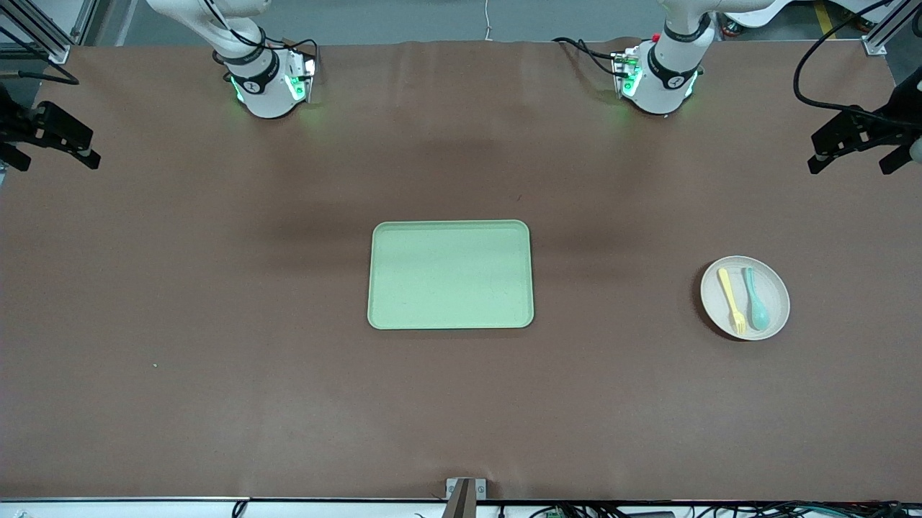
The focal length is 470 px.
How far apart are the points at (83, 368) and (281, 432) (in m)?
0.484
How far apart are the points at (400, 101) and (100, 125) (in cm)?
82.5
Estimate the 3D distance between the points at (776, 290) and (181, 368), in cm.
137.0
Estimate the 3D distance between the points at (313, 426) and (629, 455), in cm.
67.0
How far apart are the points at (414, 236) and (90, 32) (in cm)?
253.5
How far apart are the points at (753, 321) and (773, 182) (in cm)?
38.7
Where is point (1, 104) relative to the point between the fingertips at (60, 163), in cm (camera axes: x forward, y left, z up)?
-12.1, -3.8, 3.9
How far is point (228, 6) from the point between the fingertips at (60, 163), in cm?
51.6
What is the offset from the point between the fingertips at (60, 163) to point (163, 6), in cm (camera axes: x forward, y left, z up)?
33.7, 7.6, 38.8
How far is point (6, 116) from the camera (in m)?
0.523
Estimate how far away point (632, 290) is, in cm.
111.4
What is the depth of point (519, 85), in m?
1.318
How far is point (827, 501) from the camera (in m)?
0.948
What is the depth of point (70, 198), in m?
1.226
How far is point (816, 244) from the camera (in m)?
1.149
